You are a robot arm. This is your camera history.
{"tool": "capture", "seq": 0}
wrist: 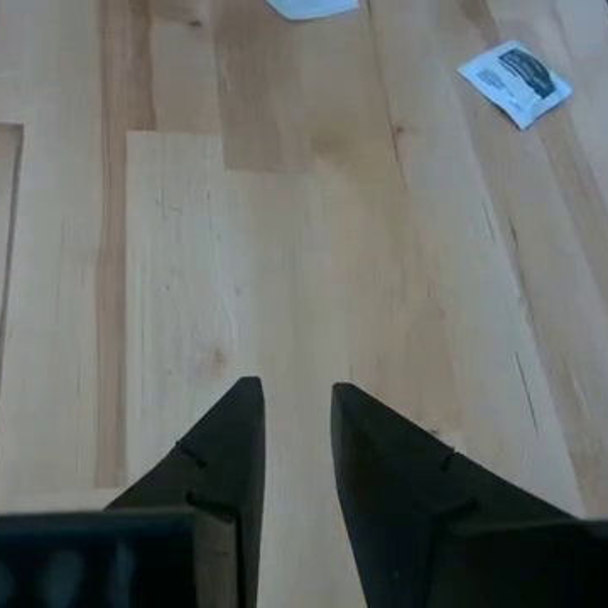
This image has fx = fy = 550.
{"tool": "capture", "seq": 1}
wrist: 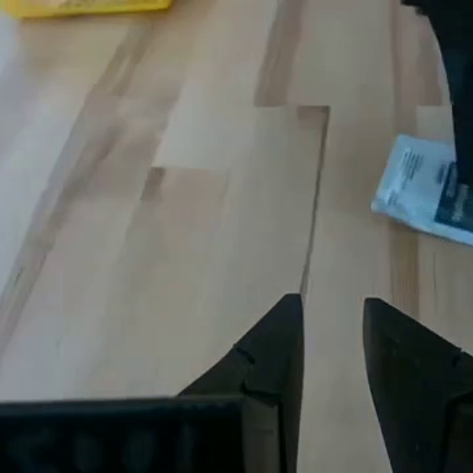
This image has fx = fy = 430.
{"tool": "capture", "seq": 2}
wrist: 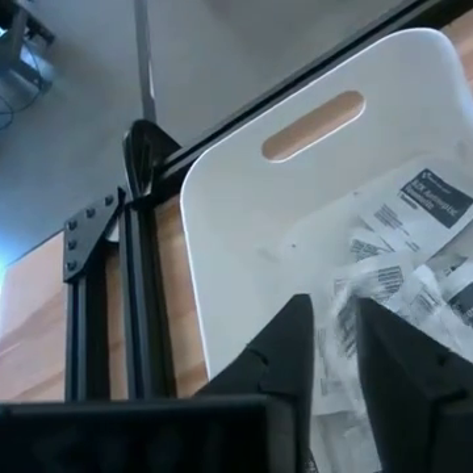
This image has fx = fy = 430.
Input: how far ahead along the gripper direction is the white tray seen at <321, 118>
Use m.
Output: approximately 0.128m
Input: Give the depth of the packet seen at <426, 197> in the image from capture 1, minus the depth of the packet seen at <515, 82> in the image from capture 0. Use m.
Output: -0.124m
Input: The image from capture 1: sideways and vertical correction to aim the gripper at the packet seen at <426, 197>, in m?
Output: 0.045m right, 0.010m up
